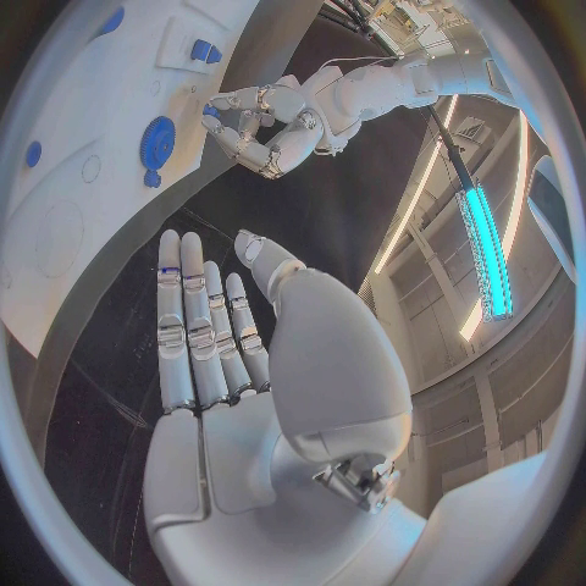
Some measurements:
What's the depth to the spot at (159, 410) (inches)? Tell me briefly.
It's roughly 18.2 inches from the lens.
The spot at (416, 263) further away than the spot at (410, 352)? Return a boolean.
True
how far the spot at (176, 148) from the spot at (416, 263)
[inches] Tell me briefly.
Somewhere around 124.8 inches.
